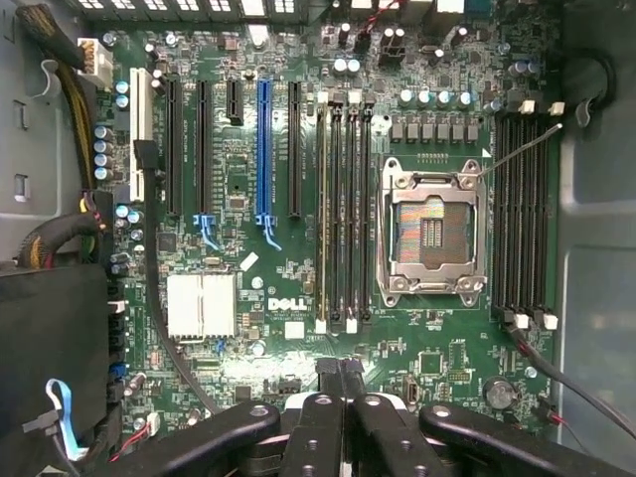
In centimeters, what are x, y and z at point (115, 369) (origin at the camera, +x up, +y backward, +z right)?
(-8.5, -26.1, -13.5)

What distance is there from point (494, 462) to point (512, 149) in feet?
0.77

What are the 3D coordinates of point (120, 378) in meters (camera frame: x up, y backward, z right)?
(-0.094, -0.269, -0.136)

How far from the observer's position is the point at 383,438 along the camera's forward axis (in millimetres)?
86

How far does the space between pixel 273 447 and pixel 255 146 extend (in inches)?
8.32

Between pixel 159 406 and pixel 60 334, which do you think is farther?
pixel 159 406

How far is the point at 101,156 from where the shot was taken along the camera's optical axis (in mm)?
256

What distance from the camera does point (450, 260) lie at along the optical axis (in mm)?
271

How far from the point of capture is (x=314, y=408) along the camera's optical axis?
10.3cm

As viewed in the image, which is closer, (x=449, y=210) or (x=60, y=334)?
(x=60, y=334)

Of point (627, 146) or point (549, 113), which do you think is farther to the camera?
point (549, 113)

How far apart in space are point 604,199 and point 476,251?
8.2 cm

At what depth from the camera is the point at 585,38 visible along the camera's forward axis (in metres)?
0.25

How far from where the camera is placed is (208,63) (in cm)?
26.5

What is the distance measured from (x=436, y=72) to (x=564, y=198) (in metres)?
0.13

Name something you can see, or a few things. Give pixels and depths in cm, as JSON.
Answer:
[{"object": "CPU socket", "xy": [432, 234], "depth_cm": 27.0}, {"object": "motherboard", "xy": [278, 297], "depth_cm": 27.1}]

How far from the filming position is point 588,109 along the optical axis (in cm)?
24.9

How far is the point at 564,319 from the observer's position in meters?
0.27
